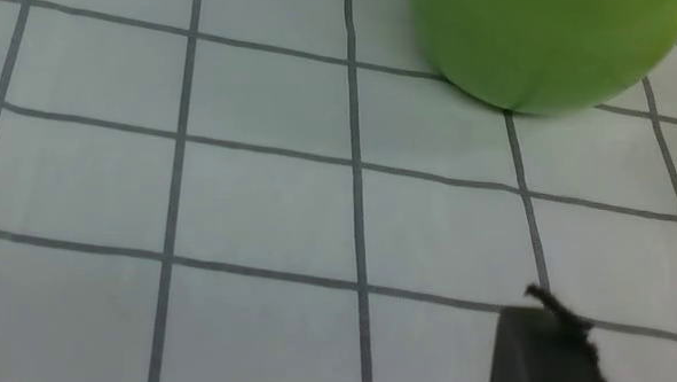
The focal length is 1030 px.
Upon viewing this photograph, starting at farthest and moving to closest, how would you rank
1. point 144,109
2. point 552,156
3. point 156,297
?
point 552,156 > point 144,109 > point 156,297

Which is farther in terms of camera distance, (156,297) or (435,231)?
(435,231)

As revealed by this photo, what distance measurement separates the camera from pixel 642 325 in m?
0.28

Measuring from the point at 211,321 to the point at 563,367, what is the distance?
5.70 inches

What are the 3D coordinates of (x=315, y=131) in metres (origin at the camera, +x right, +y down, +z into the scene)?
(-0.006, -0.017, 0.288)

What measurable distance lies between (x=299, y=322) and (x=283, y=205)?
0.114ft

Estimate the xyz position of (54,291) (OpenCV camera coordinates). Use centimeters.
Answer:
(-6.4, 2.3, 23.2)

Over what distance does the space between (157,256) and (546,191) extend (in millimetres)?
115

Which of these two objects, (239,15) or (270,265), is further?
(239,15)

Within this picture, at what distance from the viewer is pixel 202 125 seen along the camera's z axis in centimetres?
27.7

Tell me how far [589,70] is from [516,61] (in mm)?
19

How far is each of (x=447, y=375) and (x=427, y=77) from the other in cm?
10.2

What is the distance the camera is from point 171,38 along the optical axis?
0.29m

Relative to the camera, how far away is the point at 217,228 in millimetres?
256

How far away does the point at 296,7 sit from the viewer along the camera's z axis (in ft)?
1.05

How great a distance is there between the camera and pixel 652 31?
280 millimetres

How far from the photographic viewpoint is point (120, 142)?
0.27 metres

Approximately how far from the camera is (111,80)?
0.28 metres

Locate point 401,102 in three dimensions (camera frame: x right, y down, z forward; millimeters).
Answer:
(18, -26, 305)

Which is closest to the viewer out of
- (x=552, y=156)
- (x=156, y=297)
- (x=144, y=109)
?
(x=156, y=297)

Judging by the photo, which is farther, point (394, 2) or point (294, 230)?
point (394, 2)

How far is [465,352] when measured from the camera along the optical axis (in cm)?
25.4

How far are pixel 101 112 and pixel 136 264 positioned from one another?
49mm
